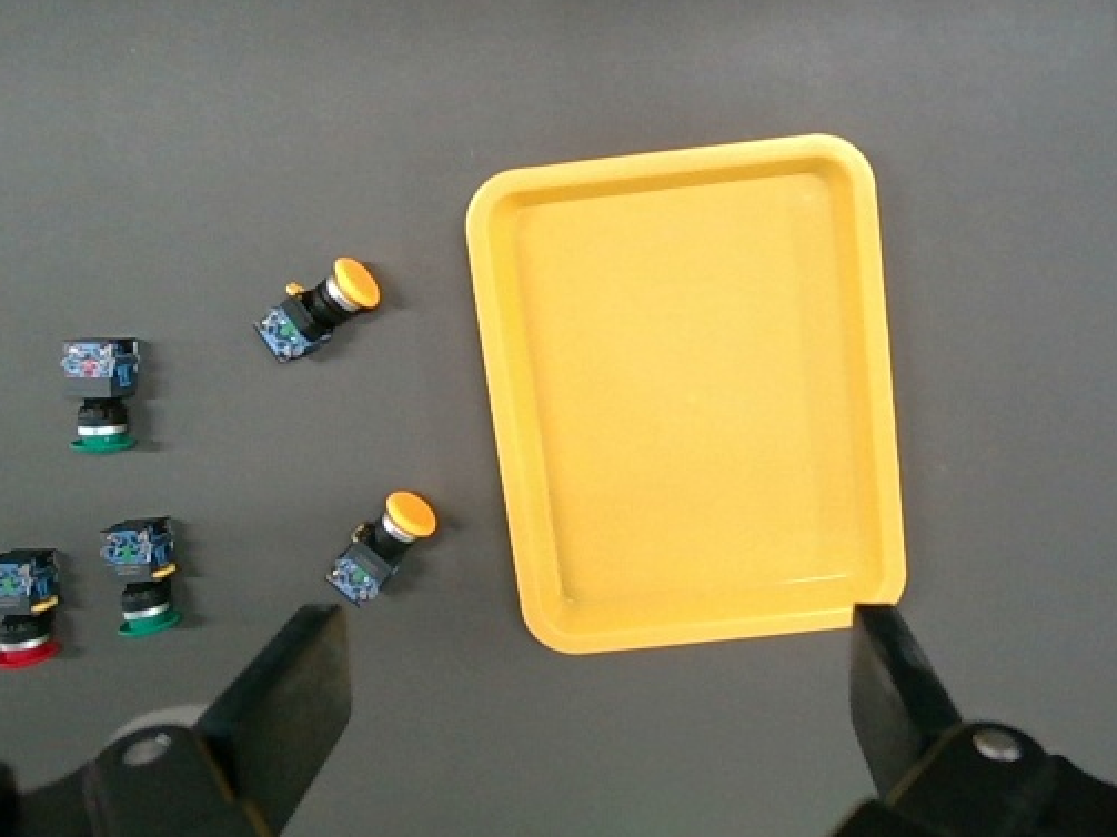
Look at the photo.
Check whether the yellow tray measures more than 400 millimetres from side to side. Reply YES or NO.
NO
